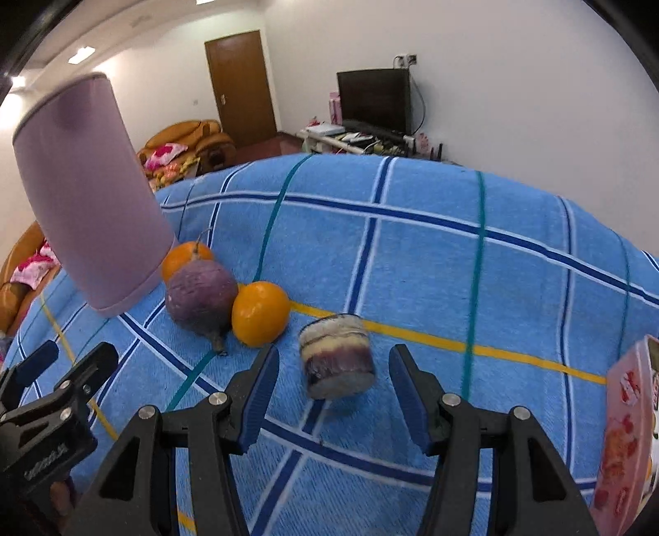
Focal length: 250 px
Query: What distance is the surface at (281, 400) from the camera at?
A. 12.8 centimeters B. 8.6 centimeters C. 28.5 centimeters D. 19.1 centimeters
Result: A
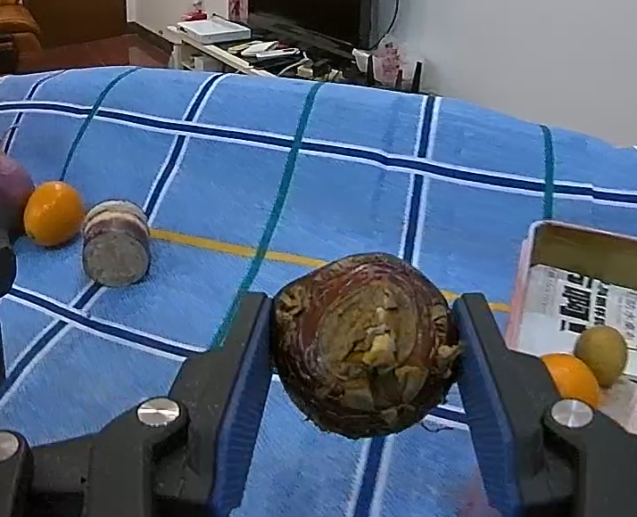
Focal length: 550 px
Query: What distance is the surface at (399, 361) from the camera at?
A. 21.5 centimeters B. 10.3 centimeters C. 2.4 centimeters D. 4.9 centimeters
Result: B
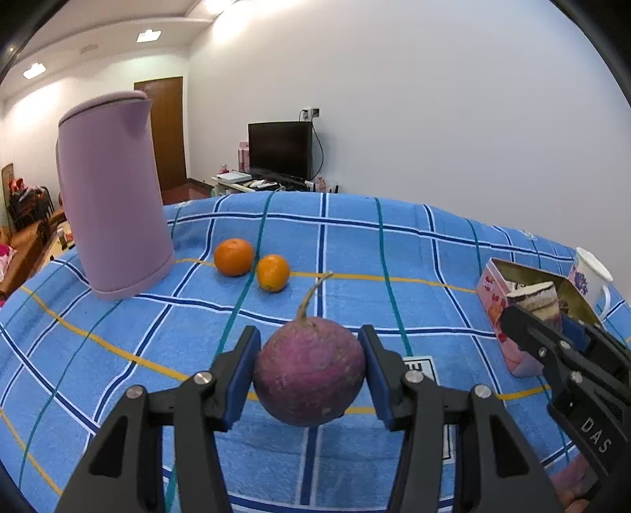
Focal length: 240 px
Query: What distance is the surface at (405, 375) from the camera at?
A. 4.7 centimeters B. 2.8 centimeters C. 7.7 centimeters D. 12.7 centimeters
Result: C
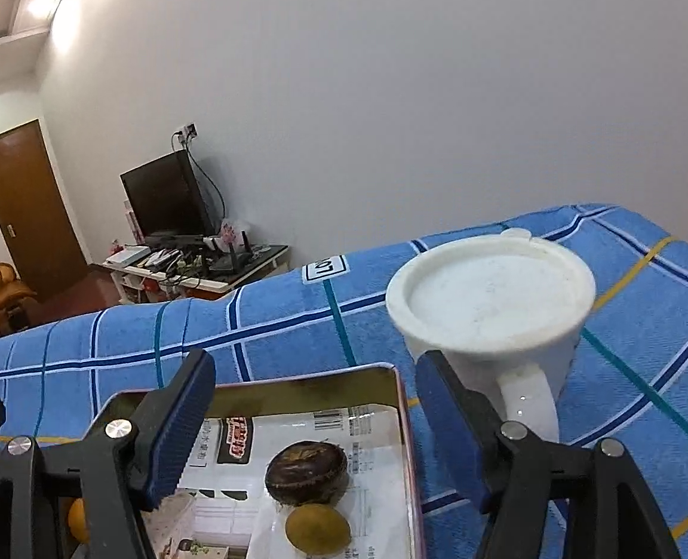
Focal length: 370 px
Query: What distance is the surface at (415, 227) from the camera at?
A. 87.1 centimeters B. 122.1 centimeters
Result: B
